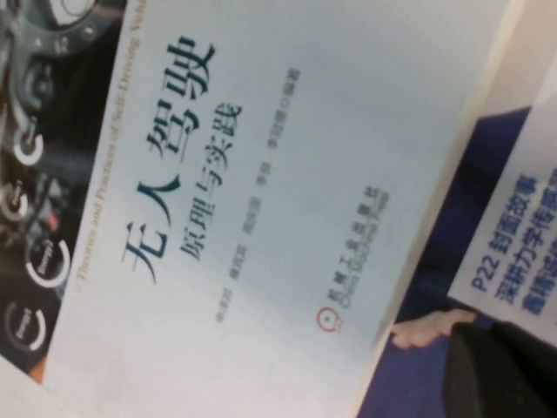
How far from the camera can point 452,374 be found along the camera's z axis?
0.376 ft

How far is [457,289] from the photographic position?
13.9 cm

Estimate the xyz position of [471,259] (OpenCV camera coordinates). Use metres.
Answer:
(0.050, 0.010, 0.137)

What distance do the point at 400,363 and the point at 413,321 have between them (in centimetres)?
1.3

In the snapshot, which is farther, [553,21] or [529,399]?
[553,21]

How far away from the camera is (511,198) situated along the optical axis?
0.433 ft

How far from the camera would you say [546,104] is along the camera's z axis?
0.127 metres

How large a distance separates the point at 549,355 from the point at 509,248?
0.040 m

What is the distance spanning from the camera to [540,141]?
0.128 meters

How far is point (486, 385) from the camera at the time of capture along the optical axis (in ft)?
0.293

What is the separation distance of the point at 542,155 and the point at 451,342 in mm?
51

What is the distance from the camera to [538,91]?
0.417 feet

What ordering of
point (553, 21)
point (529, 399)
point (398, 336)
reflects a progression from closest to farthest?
point (529, 399)
point (553, 21)
point (398, 336)

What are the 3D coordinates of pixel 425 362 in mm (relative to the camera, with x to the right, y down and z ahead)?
(40, 39, 145)

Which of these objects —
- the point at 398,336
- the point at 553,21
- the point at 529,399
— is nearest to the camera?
the point at 529,399

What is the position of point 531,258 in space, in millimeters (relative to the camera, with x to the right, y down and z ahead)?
(63, 9, 131)

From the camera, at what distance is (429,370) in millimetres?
144

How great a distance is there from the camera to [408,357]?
0.481ft

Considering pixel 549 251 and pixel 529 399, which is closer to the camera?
pixel 529 399

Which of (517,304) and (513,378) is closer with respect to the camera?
(513,378)

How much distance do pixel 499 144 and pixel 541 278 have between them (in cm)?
3.4
